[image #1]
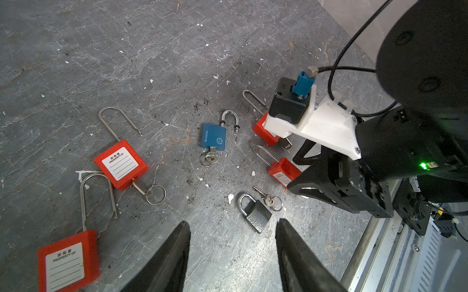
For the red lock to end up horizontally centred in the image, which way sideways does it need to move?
right
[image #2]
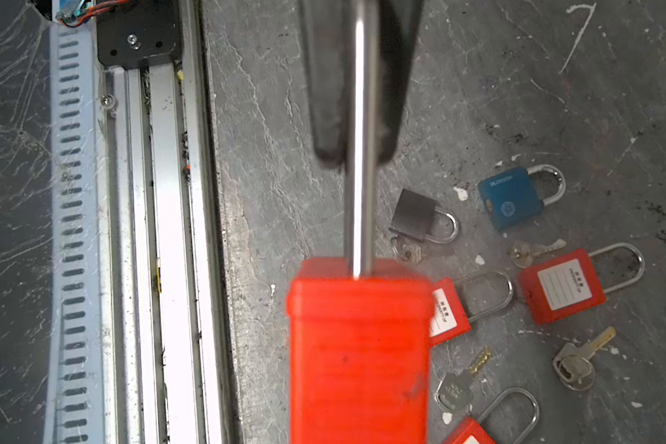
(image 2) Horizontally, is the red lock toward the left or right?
right
